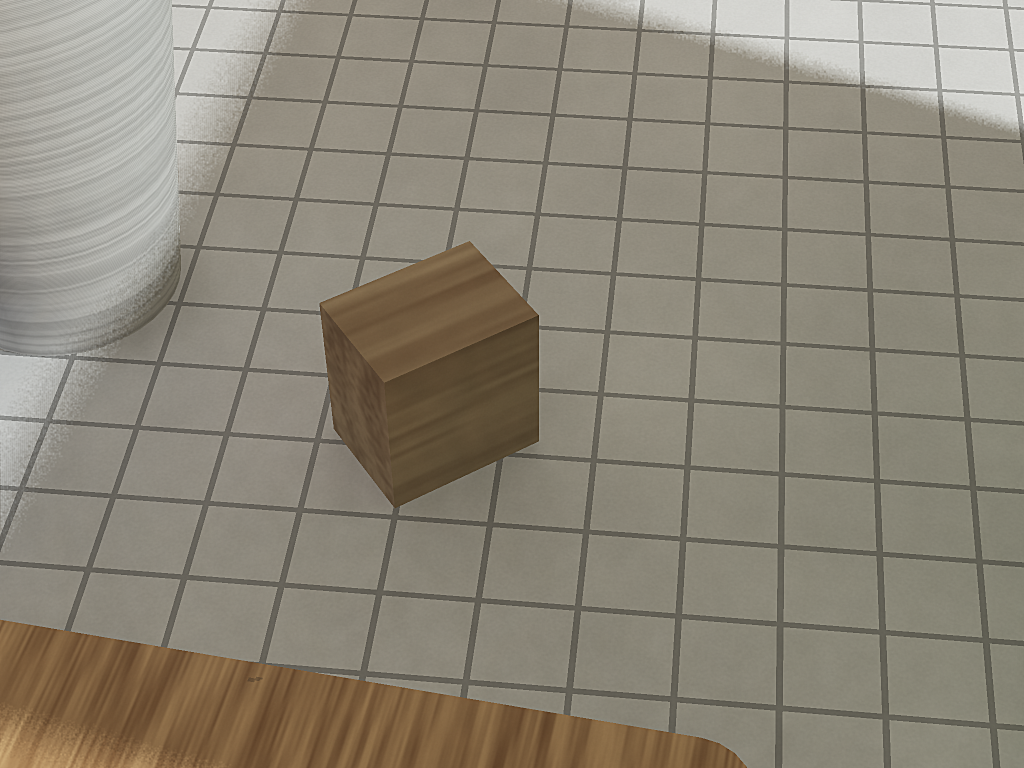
viewer distance to the block at (x=432, y=372) - 356 mm
estimated 3D distance, the block at (x=432, y=372) to point (x=170, y=7) - 92 mm
point (x=170, y=7) z distance from camera - 376 mm
point (x=928, y=463) range from camera - 383 mm
